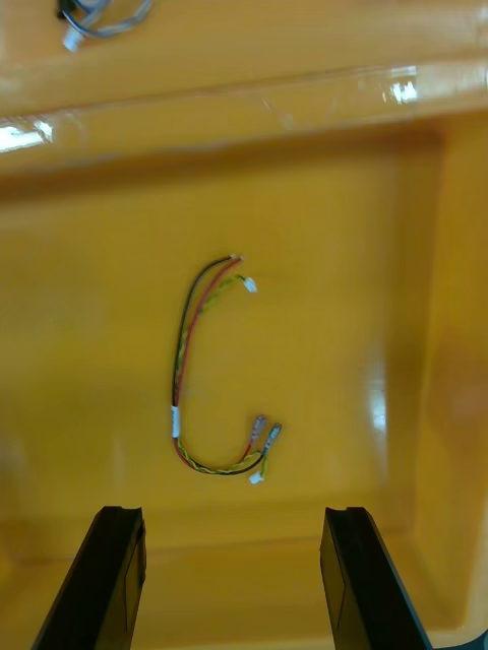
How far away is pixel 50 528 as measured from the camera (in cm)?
29.2

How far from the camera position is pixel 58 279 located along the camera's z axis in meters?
0.21

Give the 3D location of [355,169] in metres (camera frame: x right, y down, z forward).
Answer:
(0.058, -0.075, 0.193)

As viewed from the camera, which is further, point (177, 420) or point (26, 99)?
point (177, 420)

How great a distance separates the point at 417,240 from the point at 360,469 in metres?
0.15

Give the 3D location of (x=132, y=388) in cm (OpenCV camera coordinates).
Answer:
(-6.2, 3.9, 24.2)

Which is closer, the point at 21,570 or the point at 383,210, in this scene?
the point at 383,210

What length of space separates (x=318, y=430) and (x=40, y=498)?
199 millimetres

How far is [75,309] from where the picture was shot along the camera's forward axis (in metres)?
0.22

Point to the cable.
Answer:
(176, 420)

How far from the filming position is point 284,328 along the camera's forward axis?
22.7 cm

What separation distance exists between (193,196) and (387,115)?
0.326 feet

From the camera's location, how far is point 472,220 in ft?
0.60

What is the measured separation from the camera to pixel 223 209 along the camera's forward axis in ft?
0.66

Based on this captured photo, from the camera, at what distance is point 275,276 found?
8.46 inches

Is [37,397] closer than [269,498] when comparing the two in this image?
Yes

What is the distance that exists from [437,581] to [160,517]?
0.620ft

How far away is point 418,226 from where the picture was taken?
0.20m
